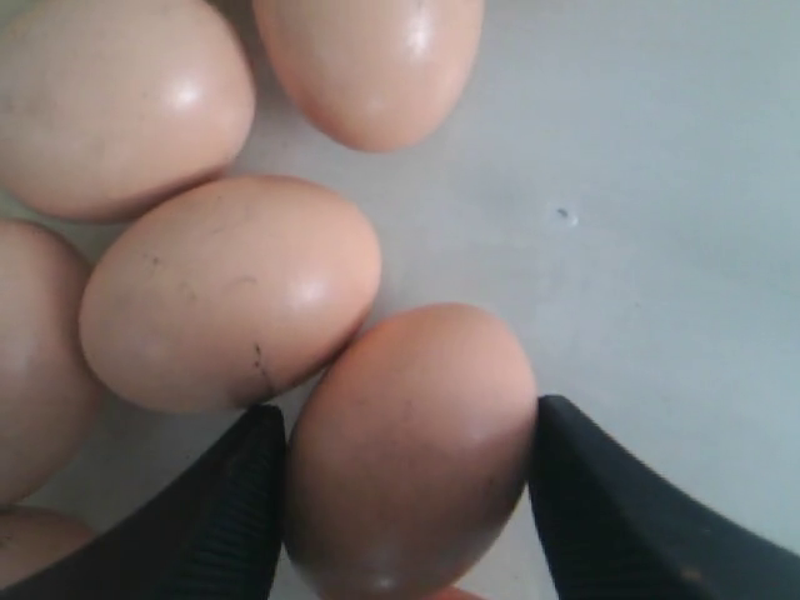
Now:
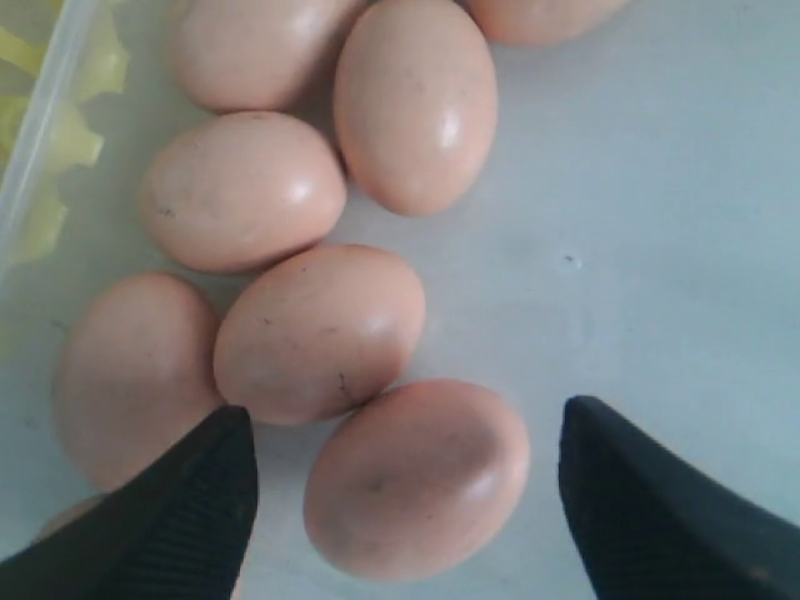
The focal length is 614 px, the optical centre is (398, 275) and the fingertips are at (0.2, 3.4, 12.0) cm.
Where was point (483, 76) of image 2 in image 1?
out of view
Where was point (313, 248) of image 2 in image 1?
[216, 179]
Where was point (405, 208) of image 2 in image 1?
[359, 138]
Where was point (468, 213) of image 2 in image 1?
[438, 148]
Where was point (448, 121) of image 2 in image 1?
[417, 24]
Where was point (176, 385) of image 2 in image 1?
[38, 380]
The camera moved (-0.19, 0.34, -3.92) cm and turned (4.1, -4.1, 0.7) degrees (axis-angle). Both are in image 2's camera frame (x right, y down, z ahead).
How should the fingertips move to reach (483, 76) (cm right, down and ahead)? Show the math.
In image 1: out of view, so can't triangulate
Estimated depth ≈ 15.2 cm
Right of the camera = (x − centre x) × depth / focal length = (483 − 398) × 15.2 / 614 = 2.1 cm
Down from the camera = (y − centre y) × depth / focal length = (76 − 275) × 15.2 / 614 = -4.9 cm
From the fingertips = (right, down, depth) − fingertips = (2.1, -4.9, 15.2) − (0.2, 3.4, 12.0) = (1.9, -8.3, 3.2) cm
If I closed now, would that point be between the fingertips? no
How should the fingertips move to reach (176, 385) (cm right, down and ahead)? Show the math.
In image 1: (38, 380)
Lens distortion: small
Without the rotation = (38, 380) rotated by (-4.1, 4.1, -0.7) degrees = (92, 425)
Shift in x = 92 − 176 = -84 px
Pixels from centre = 92 − 398 = -306 px
Depth = (focal length × move right − pixels from centre × move ahead) / shift = (614 × (-0.19) − (-306) × (-3.92)) / (-84) = (-116.66 − 1199.52) / (-84) = -1316.18 / (-84) = 15.7 cm
Right of the camera = (x − centre x) × depth / focal length = (176 − 398) × 15.7 / 614 = -5.7 cm
Down from the camera = (y − centre y) × depth / focal length = (385 − 275) × 15.7 / 614 = 2.8 cm
From the fingertips = (right, down, depth) − fingertips = (-5.7, 2.8, 15.7) − (0.2, 3.4, 12.0) = (-5.9, -0.6, 3.7) cm
If I closed now, would that point be between the fingertips? no
